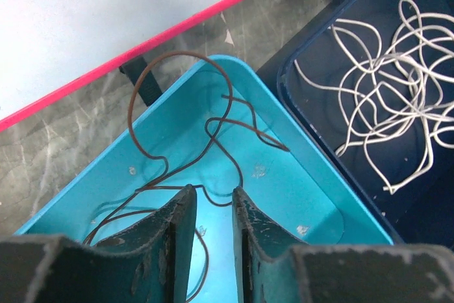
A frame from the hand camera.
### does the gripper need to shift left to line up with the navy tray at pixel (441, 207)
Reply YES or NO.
NO

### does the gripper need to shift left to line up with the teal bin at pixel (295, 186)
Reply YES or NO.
NO

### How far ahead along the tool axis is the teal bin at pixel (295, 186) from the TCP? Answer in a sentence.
Depth-wise, along the approach, the teal bin at pixel (295, 186) lies in front of the fingers by 4.3 centimetres.

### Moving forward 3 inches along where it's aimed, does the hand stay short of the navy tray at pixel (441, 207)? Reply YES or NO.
NO

